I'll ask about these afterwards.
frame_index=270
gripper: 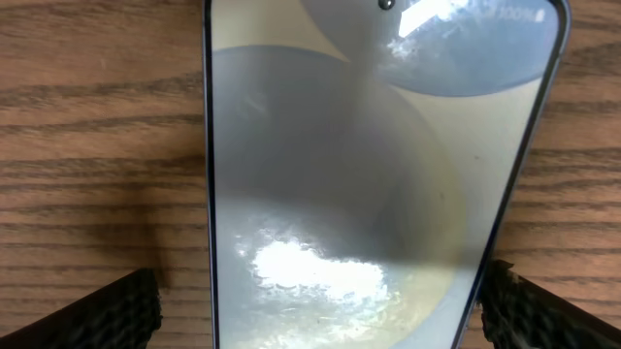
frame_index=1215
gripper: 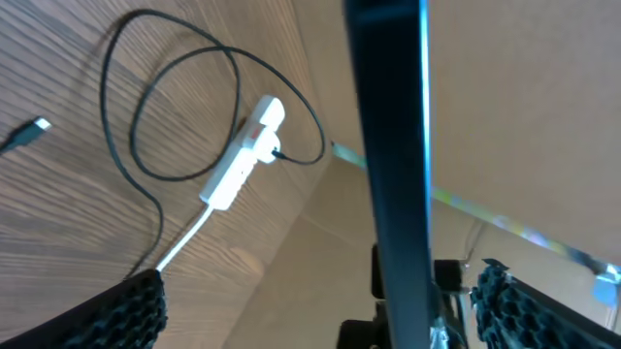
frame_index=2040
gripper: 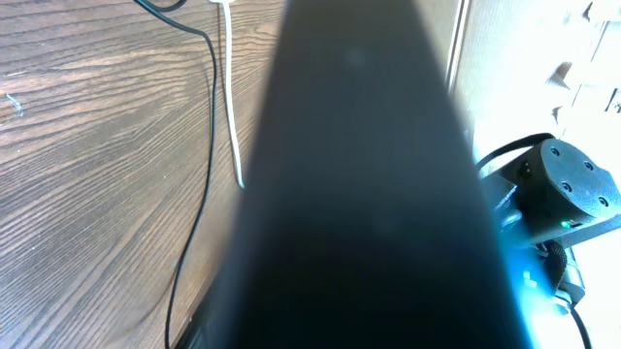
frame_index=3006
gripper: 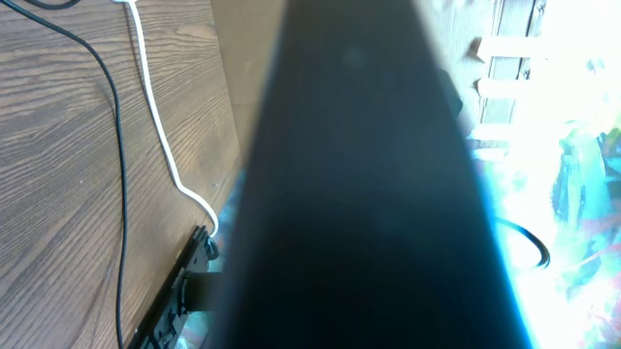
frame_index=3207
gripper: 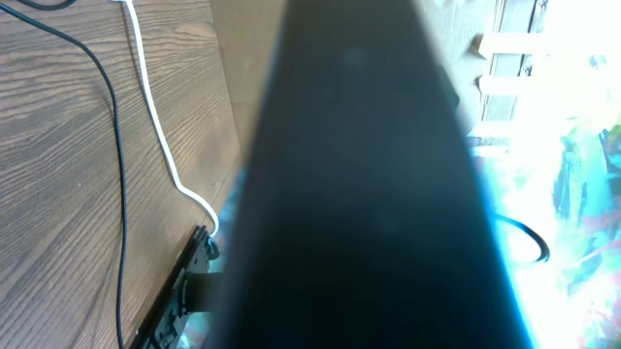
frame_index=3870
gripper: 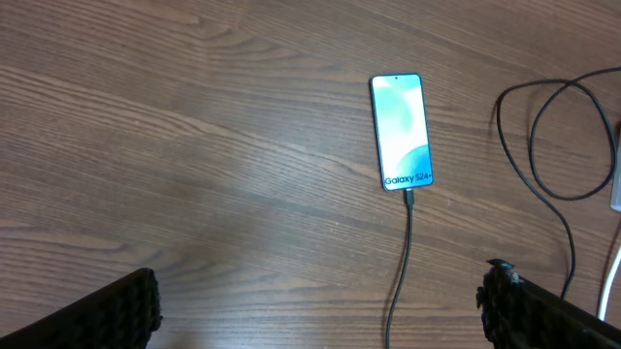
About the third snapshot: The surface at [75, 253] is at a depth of 26.5 cm.
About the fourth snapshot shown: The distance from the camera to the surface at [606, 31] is 83.0 cm.
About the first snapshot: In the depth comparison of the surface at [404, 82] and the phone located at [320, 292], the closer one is the surface at [404, 82].
